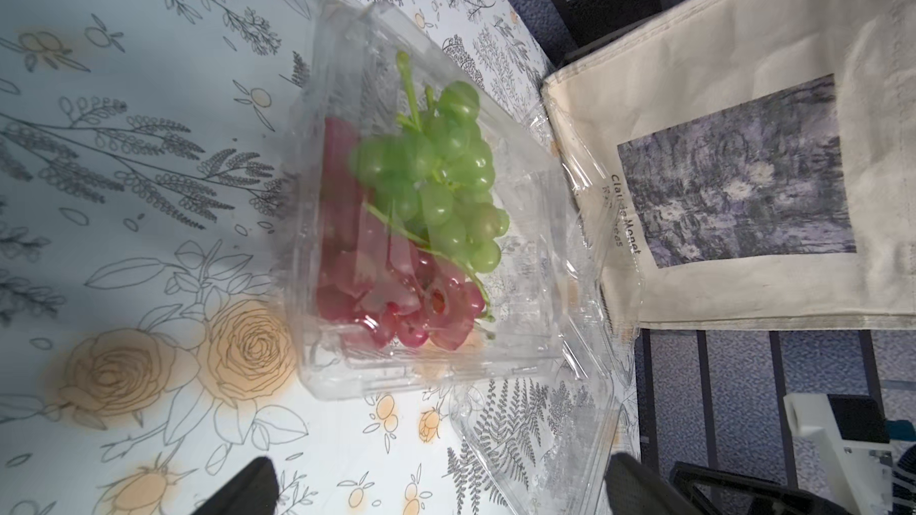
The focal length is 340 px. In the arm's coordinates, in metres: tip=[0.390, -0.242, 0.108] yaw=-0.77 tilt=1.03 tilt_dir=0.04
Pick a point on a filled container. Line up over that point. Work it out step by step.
Filled container: at (337, 379)
Spot straight below the gripper: (289, 426)
Error right in the picture ~ 0.022 m
Error up in the picture ~ 0.017 m
Picture right, in the arm's axes = (cos(yaw), sin(yaw)) = (cos(-0.77), sin(-0.77)) = (0.718, -0.696)
Picture up, in the arm's axes = (-sin(yaw), cos(yaw)) = (0.696, 0.718)
Move = error right * picture right + error up * picture up = 0.022 * (0.718, -0.696) + 0.017 * (0.696, 0.718) = (0.028, -0.003) m
Target = tip + move = (0.390, -0.242) + (0.028, -0.003) = (0.418, -0.245) m
Distance to move = sqrt(0.028**2 + (-0.003)**2) = 0.028 m
Lined up already (within 0.02 m)? 0.028 >= 0.02, so no
